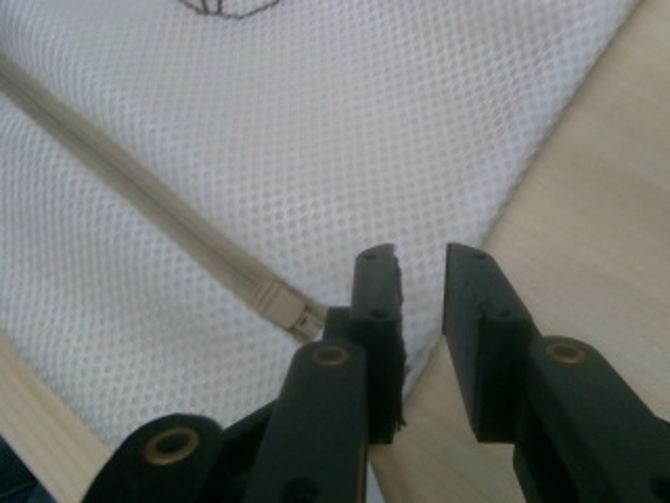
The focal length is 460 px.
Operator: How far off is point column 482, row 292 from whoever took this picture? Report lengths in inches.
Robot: roughly 3.1 in
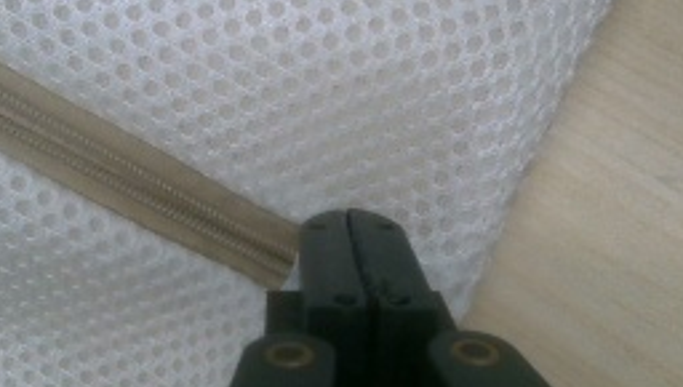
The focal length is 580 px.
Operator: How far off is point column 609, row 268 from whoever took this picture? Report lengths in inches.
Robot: roughly 4.3 in
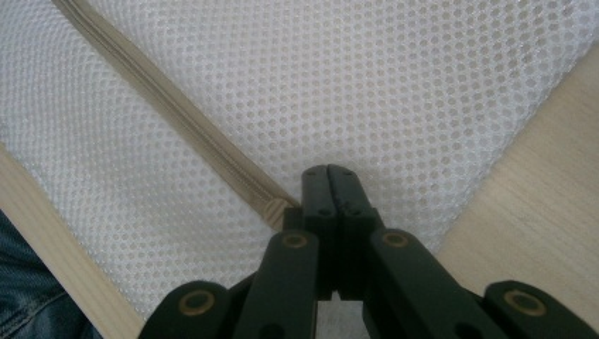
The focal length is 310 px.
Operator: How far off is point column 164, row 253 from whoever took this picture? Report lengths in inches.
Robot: roughly 4.7 in
